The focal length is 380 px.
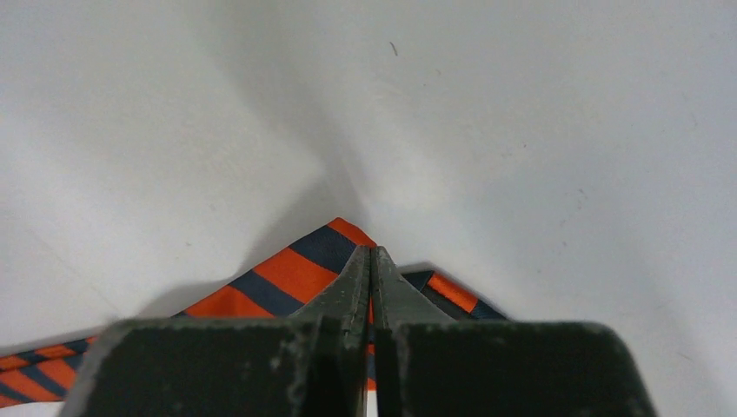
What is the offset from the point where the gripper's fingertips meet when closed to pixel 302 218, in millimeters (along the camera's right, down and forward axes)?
(-33, -13, 29)

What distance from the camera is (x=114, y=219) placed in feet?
0.70

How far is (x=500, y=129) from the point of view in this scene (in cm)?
14.1

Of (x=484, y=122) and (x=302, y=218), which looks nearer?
(x=484, y=122)

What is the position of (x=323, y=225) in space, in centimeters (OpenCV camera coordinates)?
(-2.3, 0.8, 17.6)

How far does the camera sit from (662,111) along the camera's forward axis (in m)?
0.12

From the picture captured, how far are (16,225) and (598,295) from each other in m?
0.34

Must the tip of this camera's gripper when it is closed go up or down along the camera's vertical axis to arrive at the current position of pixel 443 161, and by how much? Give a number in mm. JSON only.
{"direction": "up", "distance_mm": 37}

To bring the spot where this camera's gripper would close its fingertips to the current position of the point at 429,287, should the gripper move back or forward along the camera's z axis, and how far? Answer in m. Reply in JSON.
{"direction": "forward", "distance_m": 0.019}

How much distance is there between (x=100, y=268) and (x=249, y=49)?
0.576ft

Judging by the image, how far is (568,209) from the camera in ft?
0.47

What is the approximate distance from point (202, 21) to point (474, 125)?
0.399 ft

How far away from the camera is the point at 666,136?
0.13m

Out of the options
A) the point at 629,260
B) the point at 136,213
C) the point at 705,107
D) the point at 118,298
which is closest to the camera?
the point at 705,107

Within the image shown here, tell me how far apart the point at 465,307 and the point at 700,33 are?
12.6 cm

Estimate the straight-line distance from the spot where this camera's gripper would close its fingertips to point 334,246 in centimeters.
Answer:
3.1

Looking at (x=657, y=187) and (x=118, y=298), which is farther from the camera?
(x=118, y=298)

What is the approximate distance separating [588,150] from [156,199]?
0.20m

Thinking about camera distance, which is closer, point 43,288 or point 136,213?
point 136,213

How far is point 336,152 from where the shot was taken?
0.531ft

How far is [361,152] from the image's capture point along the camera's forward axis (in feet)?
0.52

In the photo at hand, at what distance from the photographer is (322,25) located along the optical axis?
0.14m

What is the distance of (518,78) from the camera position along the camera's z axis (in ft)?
0.44

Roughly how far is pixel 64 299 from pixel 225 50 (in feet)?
0.72

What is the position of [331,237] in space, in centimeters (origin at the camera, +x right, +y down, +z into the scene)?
(-1.9, 1.3, 17.5)

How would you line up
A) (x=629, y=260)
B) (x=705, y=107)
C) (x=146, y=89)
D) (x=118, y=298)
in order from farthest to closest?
(x=118, y=298) → (x=146, y=89) → (x=629, y=260) → (x=705, y=107)

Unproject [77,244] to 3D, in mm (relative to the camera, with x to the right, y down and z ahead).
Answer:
(-183, 22, 230)
